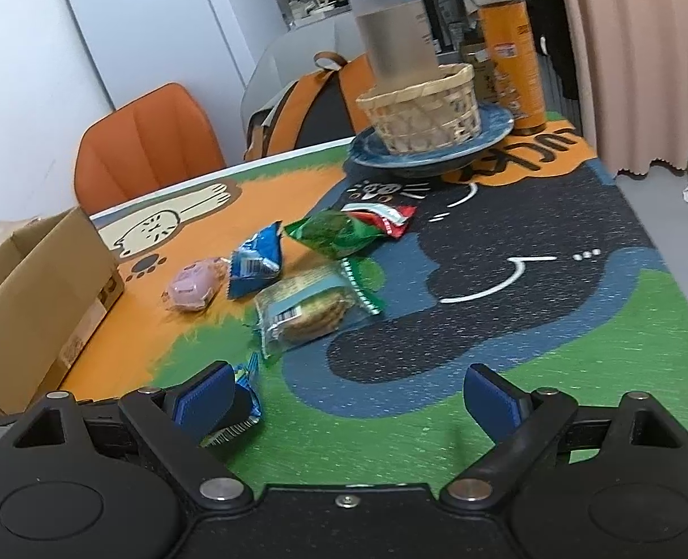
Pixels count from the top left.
Say the depth of the spot at pixel (566, 177).
Approx. 0.30 metres
Depth-wise, how much farther is the spot at pixel (110, 277) than the spot at pixel (457, 234)?
Approx. 0.07 metres
From where the camera sits, does the spot at pixel (549, 152) lie nearer than the spot at pixel (131, 145)? (Y/N)
Y
what is distance of the spot at pixel (431, 166) to the camera
Approx. 0.36 metres
Depth reading at the spot at pixel (23, 133)?
Approx. 0.89 metres
